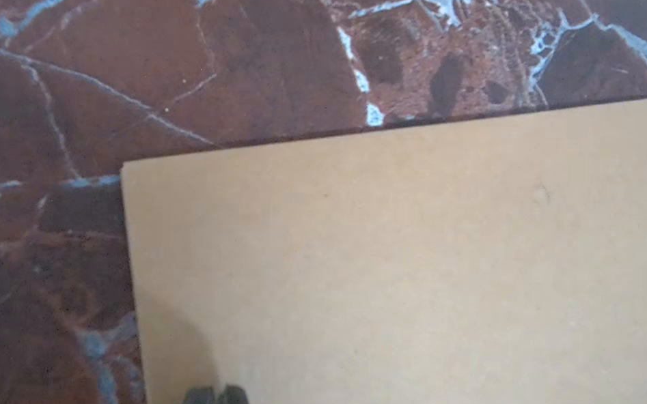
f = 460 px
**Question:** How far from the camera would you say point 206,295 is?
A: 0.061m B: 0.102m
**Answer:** B

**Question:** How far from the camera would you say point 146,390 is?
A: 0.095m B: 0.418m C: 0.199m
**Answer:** A

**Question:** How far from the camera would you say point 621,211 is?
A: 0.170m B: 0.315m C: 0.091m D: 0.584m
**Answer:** A

